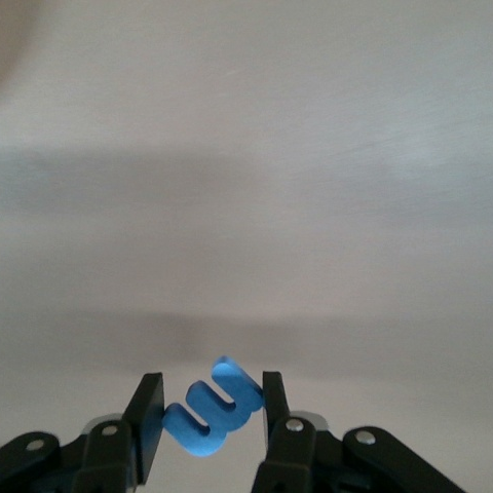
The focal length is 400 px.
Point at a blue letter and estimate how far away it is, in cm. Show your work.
Pixel: (216, 410)
Opposite edges: (179, 442), (247, 376)
Apparent size = sqrt((247 - 179)^2 + (442 - 376)^2) = 95 px
True size: about 3.7 cm
Depth = focal length * true size / apparent size = 400 * 3.7 / 95 = 15.6 cm
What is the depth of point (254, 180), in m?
0.199
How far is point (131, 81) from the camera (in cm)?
18.9
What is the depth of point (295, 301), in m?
0.212
